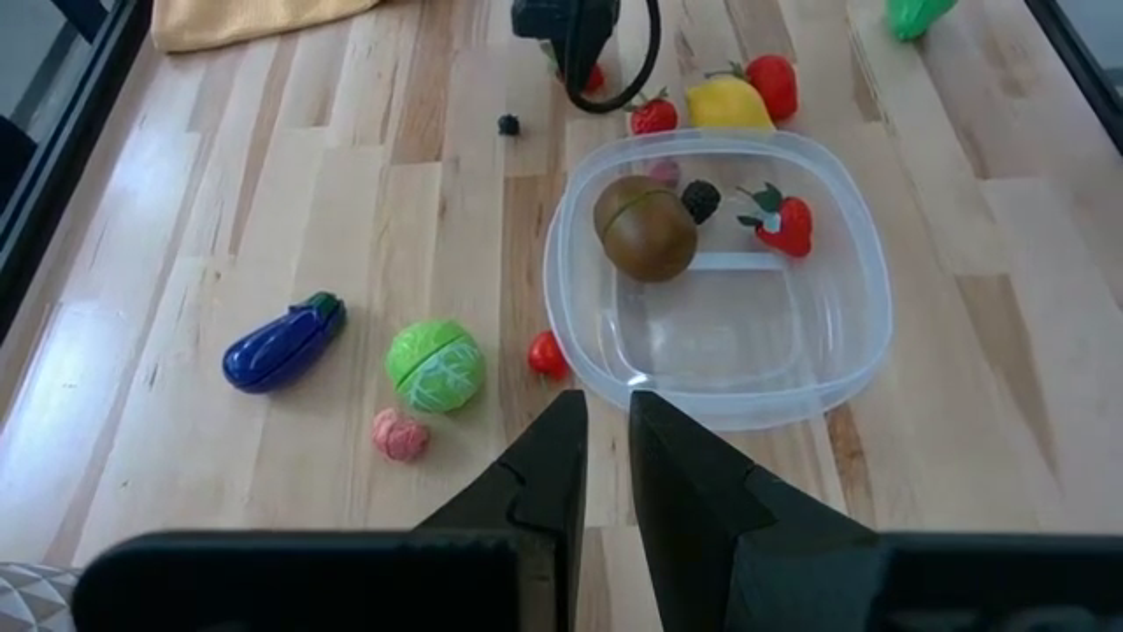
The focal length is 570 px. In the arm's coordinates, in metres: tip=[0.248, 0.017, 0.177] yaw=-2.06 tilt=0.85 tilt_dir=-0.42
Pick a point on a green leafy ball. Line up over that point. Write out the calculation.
Green leafy ball: pixel (434, 359)
Spot straight below the gripper: (620, 548)
Gap right in the image ≈ -0.091 m
Gap up in the image ≈ 0.088 m
Image right, in the arm's axes = (cos(yaw), sin(yaw)) = (cos(-2.06), sin(-2.06)) = (-0.470, -0.883)
Image up, in the arm's axes = (-sin(yaw), cos(yaw)) = (0.883, -0.470)
Move = gap right * image right + gap up * image up = -0.091 * (-0.470, -0.883) + 0.088 * (0.883, -0.470) = (0.120, 0.039) m
New position = tip + move = (0.248, 0.017) + (0.120, 0.039) = (0.368, 0.056) m
Distance to move = sqrt(0.120^2 + 0.039^2) = 0.126 m
Lined up already (within 0.02 m)? 0.126 >= 0.02, so no
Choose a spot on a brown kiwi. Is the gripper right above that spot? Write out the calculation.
Brown kiwi: pixel (641, 218)
Spot straight below the gripper: (620, 548)
Gap right in the image ≈ 0.020 m
Gap up in the image ≈ 0.167 m
Image right, in the arm's axes = (cos(yaw), sin(yaw)) = (cos(-2.06), sin(-2.06)) = (-0.470, -0.883)
Image up, in the arm's axes = (-sin(yaw), cos(yaw)) = (0.883, -0.470)
Move = gap right * image right + gap up * image up = 0.020 * (-0.470, -0.883) + 0.167 * (0.883, -0.470) = (0.138, -0.096) m
New position = tip + move = (0.248, 0.017) + (0.138, -0.096) = (0.386, -0.079) m
Distance to move = sqrt(0.138^2 + (-0.096)^2) = 0.168 m
Lined up (within 0.02 m)? 0.168 >= 0.02, so no
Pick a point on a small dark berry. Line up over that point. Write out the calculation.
Small dark berry: pixel (699, 195)
Spot straight below the gripper: (620, 548)
Gap right in the image ≈ 0.057 m
Gap up in the image ≈ 0.195 m
Image right, in the arm's axes = (cos(yaw), sin(yaw)) = (cos(-2.06), sin(-2.06)) = (-0.470, -0.883)
Image up, in the arm's axes = (-sin(yaw), cos(yaw)) = (0.883, -0.470)
Move = gap right * image right + gap up * image up = 0.057 * (-0.470, -0.883) + 0.195 * (0.883, -0.470) = (0.145, -0.142) m
New position = tip + move = (0.248, 0.017) + (0.145, -0.142) = (0.393, -0.125) m
Distance to move = sqrt(0.145^2 + (-0.142)^2) = 0.203 m
Lined up already (within 0.02 m)? 0.203 >= 0.02, so no
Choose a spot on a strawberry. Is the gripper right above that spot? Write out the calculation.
Strawberry: pixel (653, 114)
Spot straight below the gripper: (620, 548)
Gap right in the image ≈ 0.035 m
Gap up in the image ≈ 0.264 m
Image right, in the arm's axes = (cos(yaw), sin(yaw)) = (cos(-2.06), sin(-2.06)) = (-0.470, -0.883)
Image up, in the arm's axes = (-sin(yaw), cos(yaw)) = (0.883, -0.470)
Move = gap right * image right + gap up * image up = 0.035 * (-0.470, -0.883) + 0.264 * (0.883, -0.470) = (0.217, -0.155) m
New position = tip + move = (0.248, 0.017) + (0.217, -0.155) = (0.465, -0.138) m
Distance to move = sqrt(0.217^2 + (-0.155)^2) = 0.267 m
Lined up (within 0.02 m)? 0.267 >= 0.02, so no
